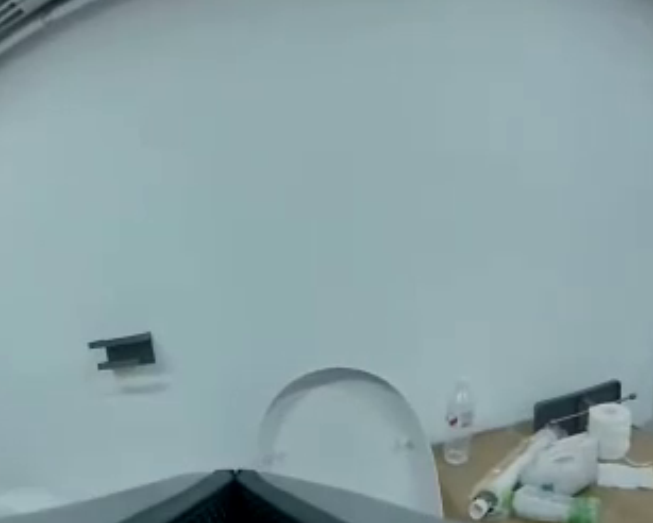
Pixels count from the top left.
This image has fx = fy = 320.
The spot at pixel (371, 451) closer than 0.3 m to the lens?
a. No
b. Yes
a
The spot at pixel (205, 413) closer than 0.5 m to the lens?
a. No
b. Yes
a
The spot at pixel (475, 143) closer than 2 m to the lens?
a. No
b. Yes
b
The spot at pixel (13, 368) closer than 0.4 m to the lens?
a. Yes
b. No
b
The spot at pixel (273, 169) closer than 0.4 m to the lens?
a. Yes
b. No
b
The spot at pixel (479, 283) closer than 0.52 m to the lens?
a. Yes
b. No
b
